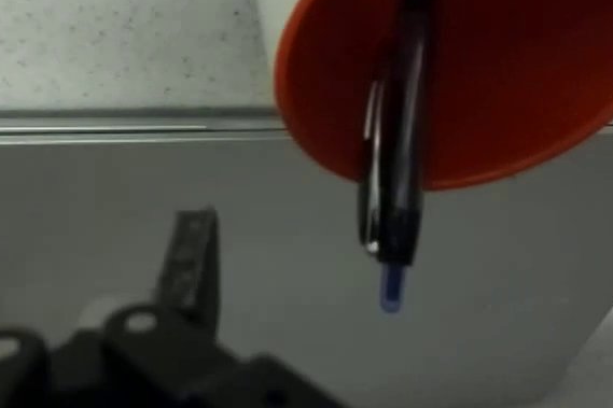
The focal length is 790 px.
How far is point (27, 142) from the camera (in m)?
0.270
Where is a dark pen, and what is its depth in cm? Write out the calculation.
Location: (404, 110)
Edges: (367, 106), (424, 112)
Size in the image = sqrt((424 - 367)^2 + (112 - 106)^2) = 57 px
Actual size: about 1.3 cm
Depth = focal length * actual size / size in the image = 790 * 1.3 / 57 = 18.0 cm
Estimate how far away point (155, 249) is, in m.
0.321
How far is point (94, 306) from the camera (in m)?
0.345
